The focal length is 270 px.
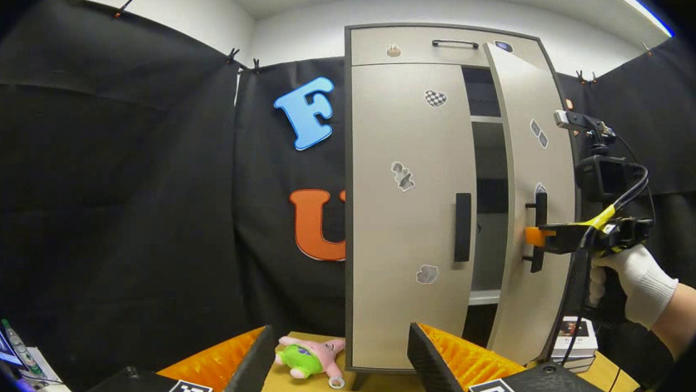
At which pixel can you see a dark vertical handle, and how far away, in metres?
(461, 228), 0.462 metres

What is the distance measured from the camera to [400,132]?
50.9 centimetres

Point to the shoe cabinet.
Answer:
(400, 245)

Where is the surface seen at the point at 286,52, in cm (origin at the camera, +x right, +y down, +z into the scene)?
(-34.0, -93.2, 128.0)

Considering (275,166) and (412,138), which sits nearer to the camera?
(412,138)

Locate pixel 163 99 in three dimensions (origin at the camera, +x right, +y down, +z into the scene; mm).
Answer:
(-604, -377, 674)

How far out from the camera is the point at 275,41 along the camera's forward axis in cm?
131.5

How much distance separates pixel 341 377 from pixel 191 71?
4.174ft

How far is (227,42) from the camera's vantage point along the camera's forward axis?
1.172m

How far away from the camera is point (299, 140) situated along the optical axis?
100.9 cm

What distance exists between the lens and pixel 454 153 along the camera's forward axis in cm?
49.0

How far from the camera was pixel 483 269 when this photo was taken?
2.334 feet

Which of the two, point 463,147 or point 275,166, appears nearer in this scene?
point 463,147

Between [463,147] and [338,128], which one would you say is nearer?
[463,147]

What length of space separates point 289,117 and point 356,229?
0.711 m

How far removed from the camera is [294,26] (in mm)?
1325

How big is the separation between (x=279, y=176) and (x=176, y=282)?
23.23 inches

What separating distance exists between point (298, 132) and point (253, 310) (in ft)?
2.859

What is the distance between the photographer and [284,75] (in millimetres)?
1041
